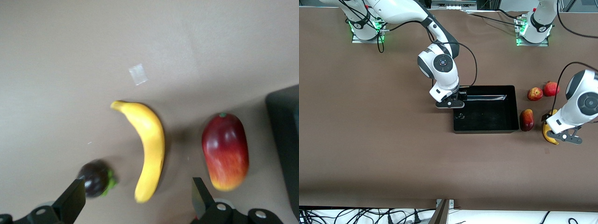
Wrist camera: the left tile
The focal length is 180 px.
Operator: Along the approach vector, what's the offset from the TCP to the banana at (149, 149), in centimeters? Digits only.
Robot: 13
